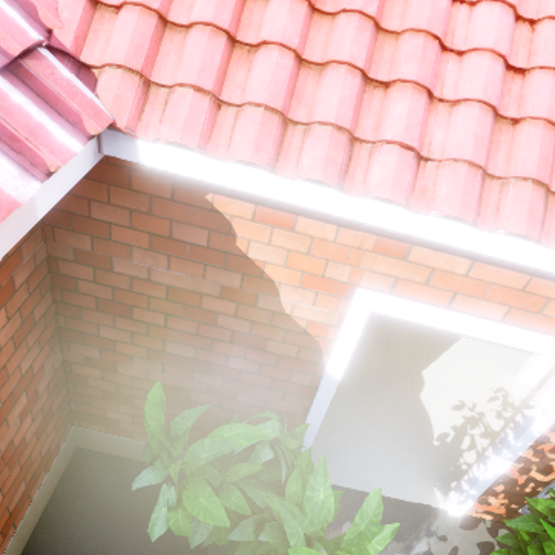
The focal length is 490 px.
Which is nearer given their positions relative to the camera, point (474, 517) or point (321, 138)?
point (321, 138)

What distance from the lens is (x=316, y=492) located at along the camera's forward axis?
261 cm

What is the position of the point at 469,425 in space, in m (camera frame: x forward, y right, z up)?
(5.35, 2.20, -1.71)

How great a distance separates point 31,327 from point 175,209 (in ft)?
4.21

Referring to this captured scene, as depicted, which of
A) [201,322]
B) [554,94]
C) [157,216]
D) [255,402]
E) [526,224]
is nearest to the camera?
[526,224]

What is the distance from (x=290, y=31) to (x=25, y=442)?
3.15 m

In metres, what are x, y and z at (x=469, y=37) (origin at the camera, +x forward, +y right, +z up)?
(2.67, 0.97, 1.17)

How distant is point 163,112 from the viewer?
2.48 metres

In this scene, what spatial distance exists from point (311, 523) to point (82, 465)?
290cm

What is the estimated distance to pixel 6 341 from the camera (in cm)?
297

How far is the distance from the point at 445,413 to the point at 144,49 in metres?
4.68

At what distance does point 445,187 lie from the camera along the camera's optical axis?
244 centimetres

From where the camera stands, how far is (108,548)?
12.7ft

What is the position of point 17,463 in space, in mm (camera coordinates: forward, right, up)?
(3387, -1866, -1350)

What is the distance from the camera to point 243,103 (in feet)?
8.17

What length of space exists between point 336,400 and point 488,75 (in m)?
3.58

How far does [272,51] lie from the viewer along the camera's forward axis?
254 cm

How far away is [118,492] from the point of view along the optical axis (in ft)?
14.1

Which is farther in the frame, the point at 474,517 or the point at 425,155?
the point at 474,517

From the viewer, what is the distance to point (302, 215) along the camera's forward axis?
289 cm

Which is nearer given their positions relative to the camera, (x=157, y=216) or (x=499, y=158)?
(x=499, y=158)

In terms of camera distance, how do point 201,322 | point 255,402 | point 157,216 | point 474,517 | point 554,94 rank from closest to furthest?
point 554,94
point 157,216
point 201,322
point 255,402
point 474,517

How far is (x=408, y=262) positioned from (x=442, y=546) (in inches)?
112
